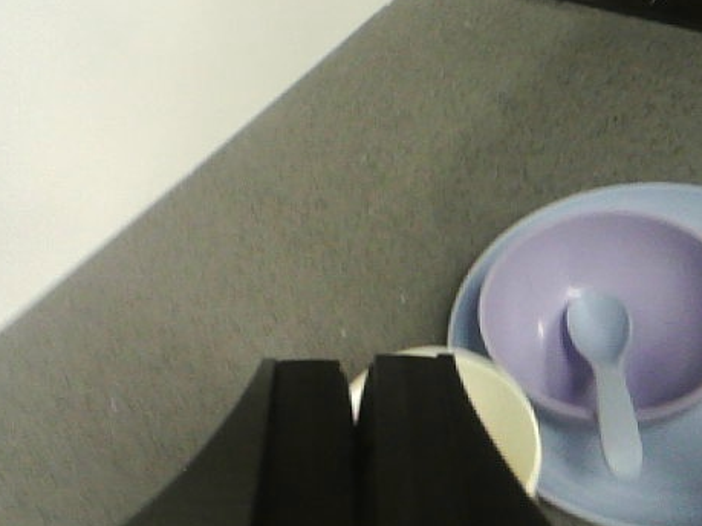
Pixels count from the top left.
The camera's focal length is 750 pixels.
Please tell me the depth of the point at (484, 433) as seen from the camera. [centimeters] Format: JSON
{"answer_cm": 9.6}
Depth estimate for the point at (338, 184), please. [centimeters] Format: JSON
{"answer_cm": 61.7}
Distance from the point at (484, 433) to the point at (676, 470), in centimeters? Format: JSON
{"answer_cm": 34.2}
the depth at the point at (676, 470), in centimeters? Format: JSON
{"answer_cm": 39.2}
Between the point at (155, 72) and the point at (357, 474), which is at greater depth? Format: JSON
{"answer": "point at (155, 72)"}
